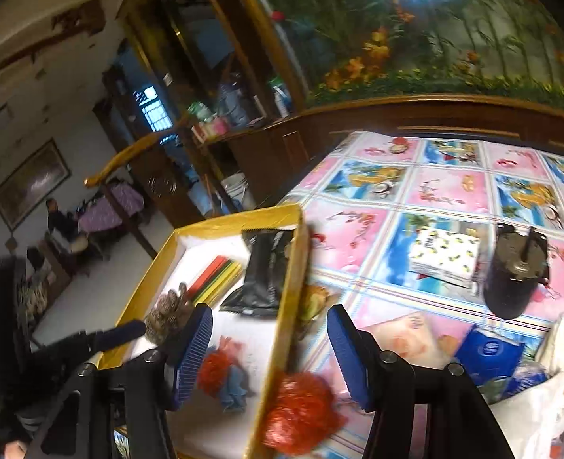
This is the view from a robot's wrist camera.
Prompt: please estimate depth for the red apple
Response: I don't see the red apple anywhere in the frame.

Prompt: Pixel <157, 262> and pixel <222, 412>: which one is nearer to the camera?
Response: pixel <222, 412>

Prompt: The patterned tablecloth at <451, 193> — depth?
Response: 30.4 centimetres

